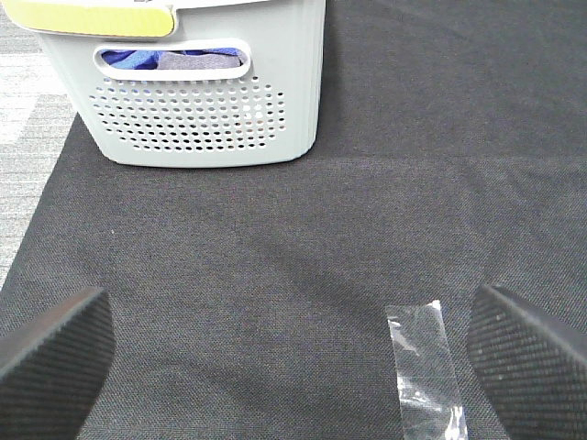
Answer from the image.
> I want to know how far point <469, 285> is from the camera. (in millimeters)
386 mm
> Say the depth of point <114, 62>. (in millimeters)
369 mm
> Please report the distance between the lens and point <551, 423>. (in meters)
0.089 m
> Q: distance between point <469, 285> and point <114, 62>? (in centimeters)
34.7 cm
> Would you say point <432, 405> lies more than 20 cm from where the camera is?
yep
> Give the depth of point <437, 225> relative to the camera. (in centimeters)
42.3 cm
